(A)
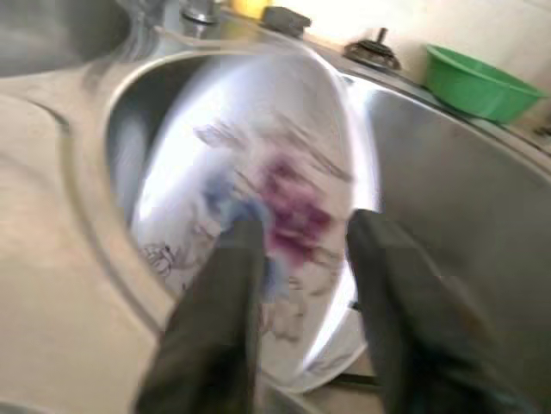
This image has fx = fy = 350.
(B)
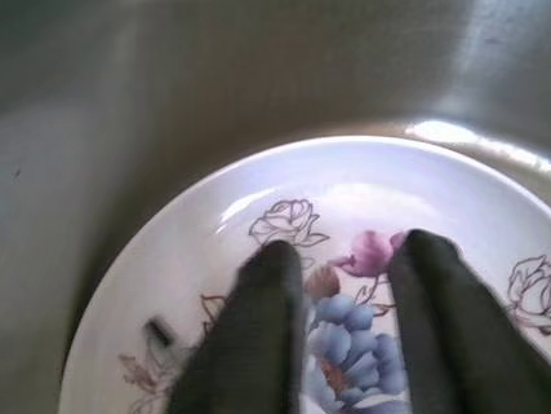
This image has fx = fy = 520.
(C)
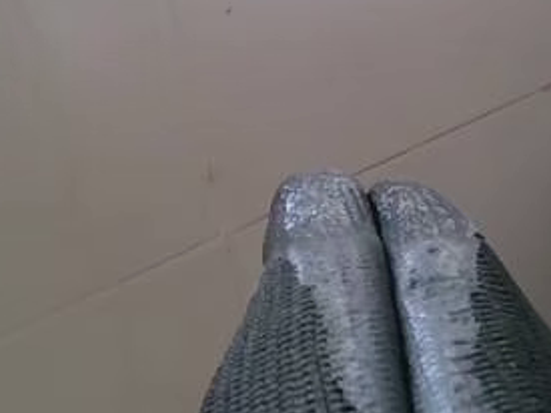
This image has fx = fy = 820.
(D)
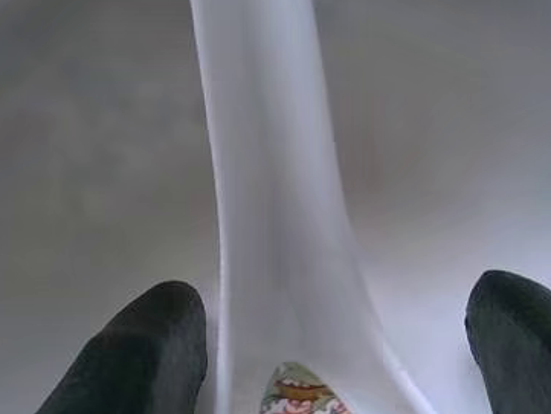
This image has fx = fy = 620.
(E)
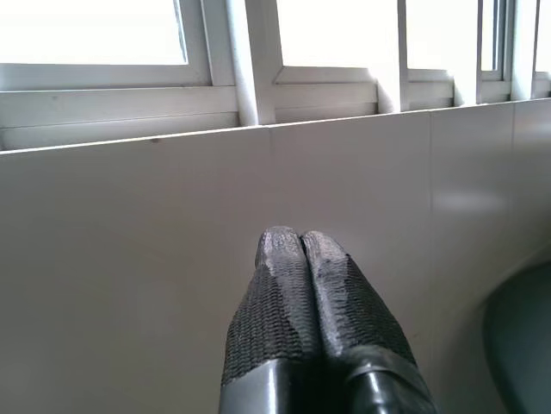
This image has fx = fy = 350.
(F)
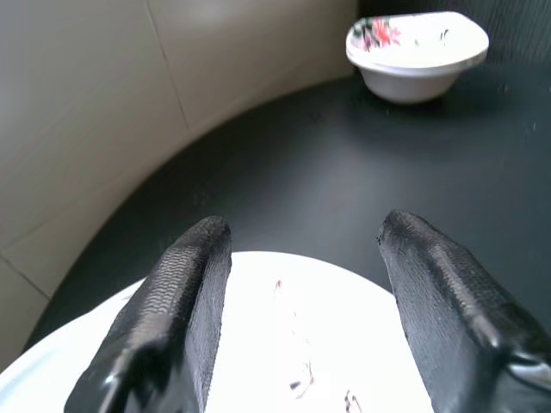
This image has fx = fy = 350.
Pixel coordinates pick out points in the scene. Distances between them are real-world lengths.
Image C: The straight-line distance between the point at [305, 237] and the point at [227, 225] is 226 mm.
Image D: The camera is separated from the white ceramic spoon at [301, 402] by 108 mm.
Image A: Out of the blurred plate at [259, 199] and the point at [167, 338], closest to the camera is the point at [167, 338].
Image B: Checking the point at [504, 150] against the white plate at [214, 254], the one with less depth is the white plate at [214, 254].
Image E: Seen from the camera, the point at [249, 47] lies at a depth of 273 mm.
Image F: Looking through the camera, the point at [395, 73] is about 322 mm away.
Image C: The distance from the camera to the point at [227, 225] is 301 mm.
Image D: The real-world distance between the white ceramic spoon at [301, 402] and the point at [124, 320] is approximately 42 mm.
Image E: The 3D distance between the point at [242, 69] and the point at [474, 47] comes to 367 mm.
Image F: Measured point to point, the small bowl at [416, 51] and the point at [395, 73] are 89 mm apart.
